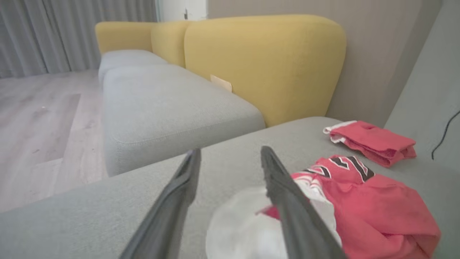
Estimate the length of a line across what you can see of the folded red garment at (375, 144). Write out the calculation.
Physical size ≈ 19.5 cm
Edge pixels: (330, 126), (411, 158)
Size in pixels = √((411 − 330)² + (158 − 126)²) = 87 px
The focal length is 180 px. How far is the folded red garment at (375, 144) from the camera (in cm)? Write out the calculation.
Depth = focal length × physical size / size in pixels = 180 × 19.5 / 87 = 40.3 cm
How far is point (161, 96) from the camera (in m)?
0.703
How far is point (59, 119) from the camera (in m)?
1.270
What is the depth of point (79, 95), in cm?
173.7
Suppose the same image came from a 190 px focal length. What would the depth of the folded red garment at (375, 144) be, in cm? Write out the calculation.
Depth = focal length × physical size / size in pixels = 190 × 19.5 / 87 = 42.6 cm
